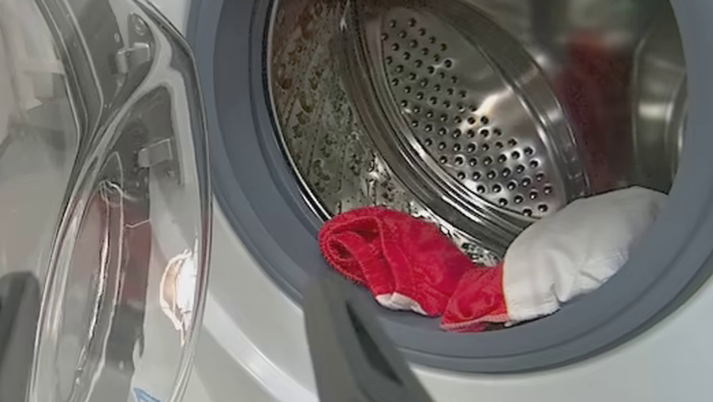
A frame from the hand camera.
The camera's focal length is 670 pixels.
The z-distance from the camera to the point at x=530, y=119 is 69.9cm.
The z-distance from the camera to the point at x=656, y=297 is 35.9cm.
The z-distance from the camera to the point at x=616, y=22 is 62.5cm.
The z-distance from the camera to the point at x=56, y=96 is 25.8cm.
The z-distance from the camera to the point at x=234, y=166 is 48.0cm.
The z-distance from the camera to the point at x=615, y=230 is 45.5cm.
